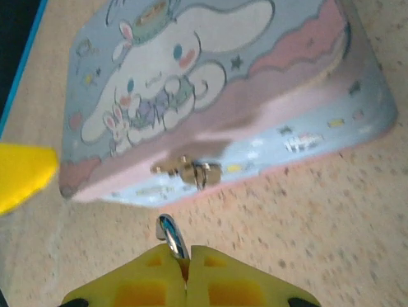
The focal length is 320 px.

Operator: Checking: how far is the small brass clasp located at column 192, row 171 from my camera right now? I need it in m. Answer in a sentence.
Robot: The z-distance from the camera to the small brass clasp located at column 192, row 171 is 0.154 m.
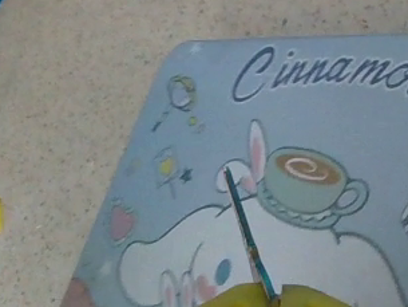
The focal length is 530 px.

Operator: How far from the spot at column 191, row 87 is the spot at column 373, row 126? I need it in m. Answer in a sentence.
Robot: Measured point to point, the spot at column 373, row 126 and the spot at column 191, row 87 are 0.084 m apart.
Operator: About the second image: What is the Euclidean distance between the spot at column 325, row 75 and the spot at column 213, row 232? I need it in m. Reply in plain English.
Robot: Straight-line distance, the spot at column 325, row 75 to the spot at column 213, row 232: 0.062 m.
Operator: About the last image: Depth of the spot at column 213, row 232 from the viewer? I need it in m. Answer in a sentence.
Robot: The z-distance from the camera to the spot at column 213, row 232 is 0.172 m.
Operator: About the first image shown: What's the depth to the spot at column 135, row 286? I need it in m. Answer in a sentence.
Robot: The spot at column 135, row 286 appears at a camera distance of 0.073 m.
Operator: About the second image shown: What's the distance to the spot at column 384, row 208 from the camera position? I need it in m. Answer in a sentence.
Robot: The camera is separated from the spot at column 384, row 208 by 0.135 m.
